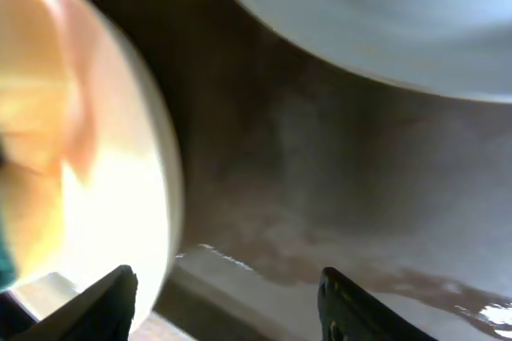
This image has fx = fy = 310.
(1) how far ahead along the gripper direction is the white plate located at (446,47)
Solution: 13mm
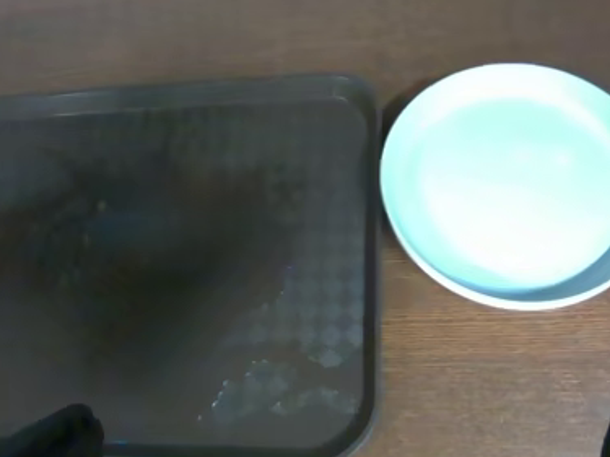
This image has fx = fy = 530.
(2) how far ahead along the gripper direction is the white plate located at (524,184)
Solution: 299mm
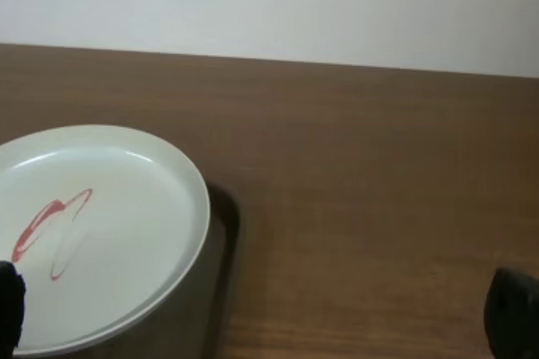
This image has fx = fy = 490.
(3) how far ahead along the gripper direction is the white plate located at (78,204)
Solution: 217mm
